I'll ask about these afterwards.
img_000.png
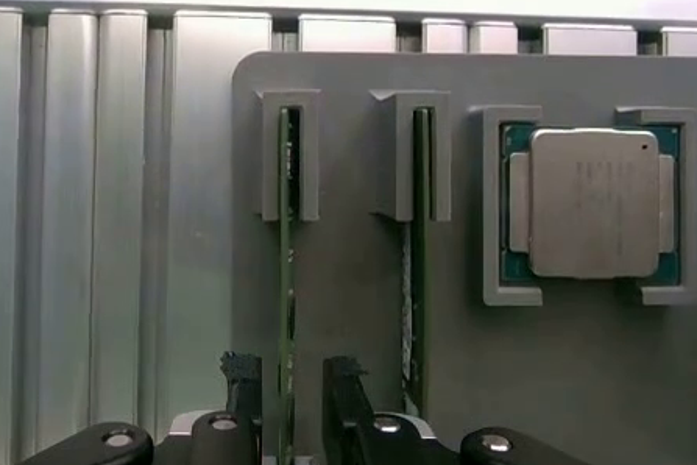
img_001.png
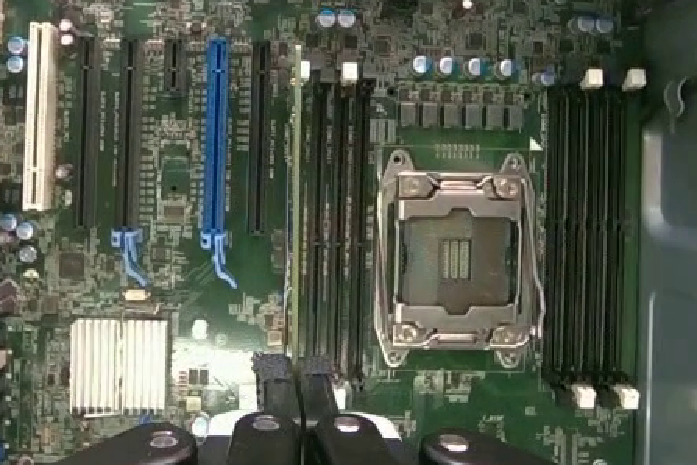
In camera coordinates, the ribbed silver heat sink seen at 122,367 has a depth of 11.2 inches.
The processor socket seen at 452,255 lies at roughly 11.6 inches from the camera.
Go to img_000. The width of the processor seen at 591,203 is 2.1 inches.
